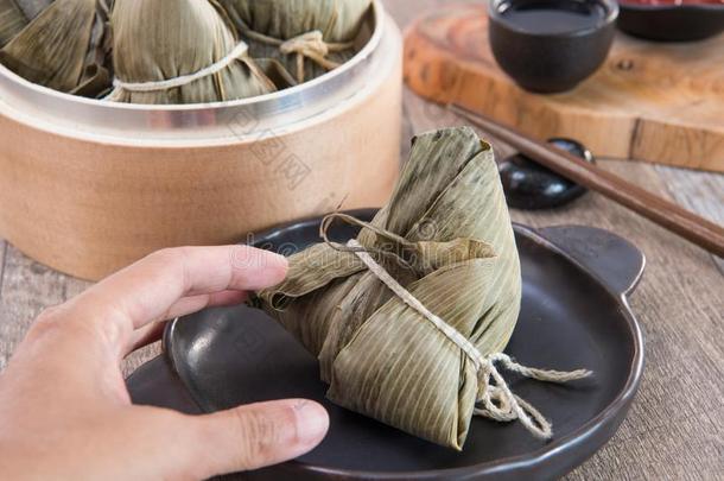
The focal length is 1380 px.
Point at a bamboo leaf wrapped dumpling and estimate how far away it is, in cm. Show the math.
Pixel: (432, 273)
Edge pixels: (399, 428), (444, 131)
Apparent span = sqrt((444 - 399)**2 + (428 - 131)**2) = 300 px
Actual span ~ 10.5 cm
Depth = focal length * actual span / apparent span = 1380 * 10.5 / 300 = 48.3 cm
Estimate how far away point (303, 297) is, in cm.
49.9
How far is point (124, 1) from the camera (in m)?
0.549
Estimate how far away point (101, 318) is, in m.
0.431
